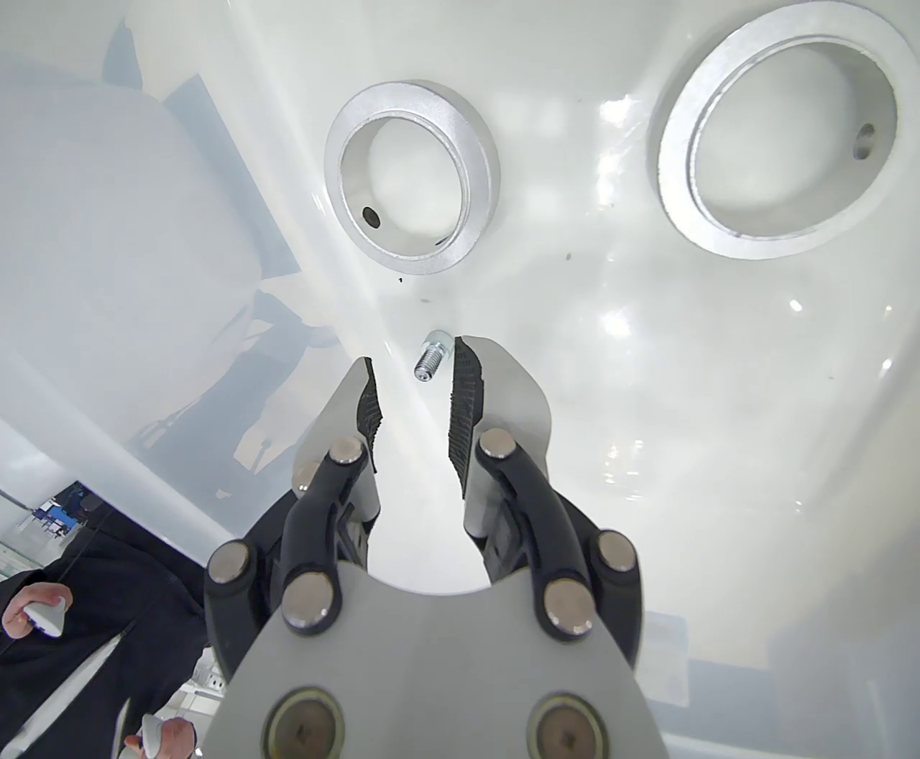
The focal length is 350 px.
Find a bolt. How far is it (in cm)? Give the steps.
Position in the image: (430, 354)
Opposite edges: (415, 378), (448, 334)
Size in pixels = √((448 - 415)² + (378 - 334)²) = 55 px
Actual size ≈ 2.3 cm
Depth = focal length · actual size / size in pixels = 350 · 2.3 / 55 = 14.6 cm
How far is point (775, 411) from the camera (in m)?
0.12
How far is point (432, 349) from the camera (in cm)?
13.9
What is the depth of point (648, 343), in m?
0.12
